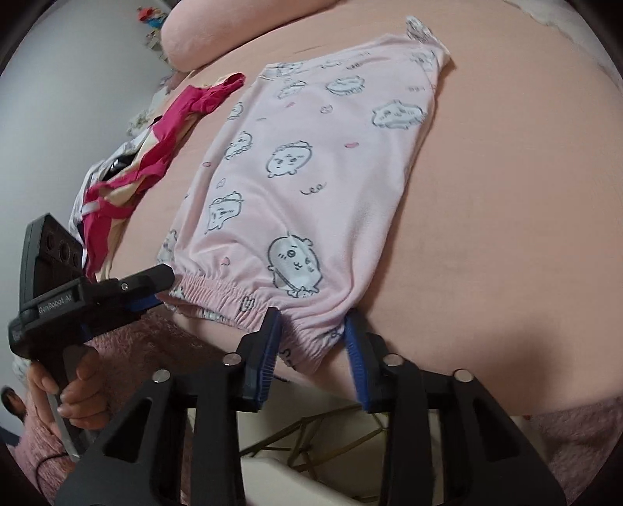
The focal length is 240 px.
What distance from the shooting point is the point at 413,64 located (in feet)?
0.576

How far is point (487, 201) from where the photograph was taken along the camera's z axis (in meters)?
0.113

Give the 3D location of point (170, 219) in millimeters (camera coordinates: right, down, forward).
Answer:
(-184, -47, 281)

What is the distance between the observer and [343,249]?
0.131 meters

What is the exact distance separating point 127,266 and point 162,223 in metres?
0.120

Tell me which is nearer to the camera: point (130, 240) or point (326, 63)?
point (326, 63)

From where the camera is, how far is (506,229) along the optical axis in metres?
0.102

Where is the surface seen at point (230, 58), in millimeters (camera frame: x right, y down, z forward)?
(-288, -721, 629)

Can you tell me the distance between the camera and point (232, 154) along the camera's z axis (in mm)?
226

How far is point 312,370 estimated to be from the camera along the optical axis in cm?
12.0

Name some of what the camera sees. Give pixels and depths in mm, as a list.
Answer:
- pink printed garment (311, 187): 160 mm
- peach bed (506, 194): 107 mm

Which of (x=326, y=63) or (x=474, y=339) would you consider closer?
(x=474, y=339)

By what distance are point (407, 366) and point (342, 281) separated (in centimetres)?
6.1

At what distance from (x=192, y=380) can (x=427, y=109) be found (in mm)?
222

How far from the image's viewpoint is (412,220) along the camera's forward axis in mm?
133

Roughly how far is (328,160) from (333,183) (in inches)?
0.97

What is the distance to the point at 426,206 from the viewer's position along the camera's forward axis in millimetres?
131
